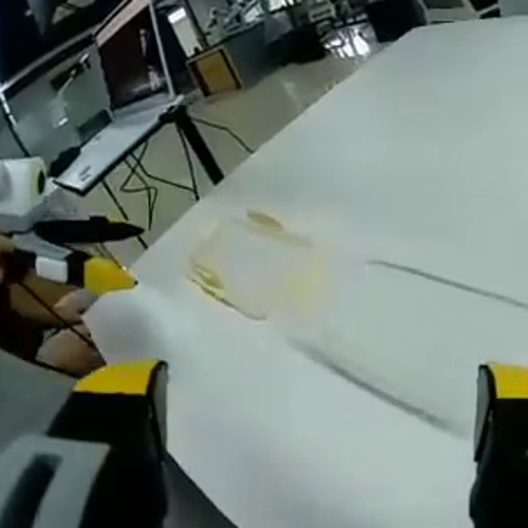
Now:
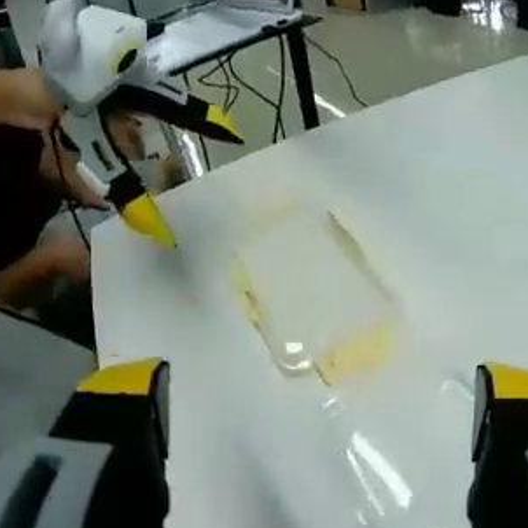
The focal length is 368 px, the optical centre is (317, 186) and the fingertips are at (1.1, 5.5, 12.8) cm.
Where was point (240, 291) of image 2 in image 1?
[202, 282]
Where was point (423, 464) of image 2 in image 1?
[397, 341]
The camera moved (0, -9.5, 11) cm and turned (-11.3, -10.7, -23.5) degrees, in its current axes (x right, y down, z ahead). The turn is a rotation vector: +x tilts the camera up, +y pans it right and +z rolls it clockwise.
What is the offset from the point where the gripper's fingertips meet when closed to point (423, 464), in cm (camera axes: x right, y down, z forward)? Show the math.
Same point in image 1: (397, 341)
Lens distortion: too large to triangulate
Estimated depth ≈ 17.3 cm
Right of the camera ≈ 6.6 cm
Down from the camera ≈ 17.2 cm
From the fingertips = (right, down, depth) - fingertips = (6.6, 17.2, 17.3) - (1.1, 5.5, 12.8) = (5.5, 11.7, 4.5) cm
Between the fingers? no
